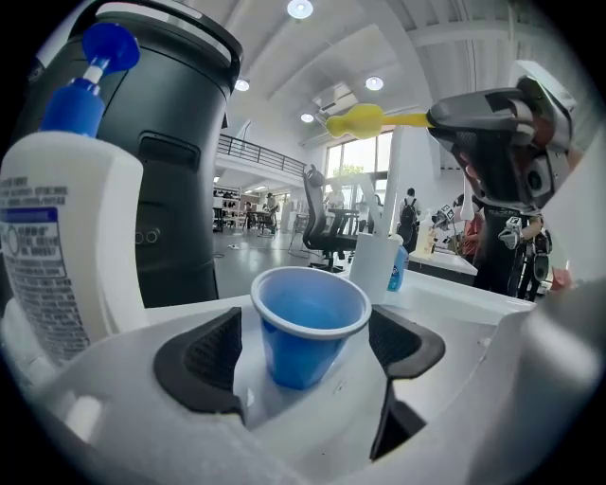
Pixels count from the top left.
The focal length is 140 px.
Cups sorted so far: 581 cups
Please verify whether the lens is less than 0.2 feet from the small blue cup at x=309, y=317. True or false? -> false
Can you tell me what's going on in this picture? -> A wide-angle view from a gripper shows its dark-padded jaws around a cup on a white surface, with a pump bottle, another robotic gripper and a large open workspace with people behind.
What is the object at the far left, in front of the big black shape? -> A white pump bottle
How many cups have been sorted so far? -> So far, 581 cups have been sorted.
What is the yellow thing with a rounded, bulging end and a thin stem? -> It is a yellow tool-like object with a bulbous end, held by a dark robotic gripper.
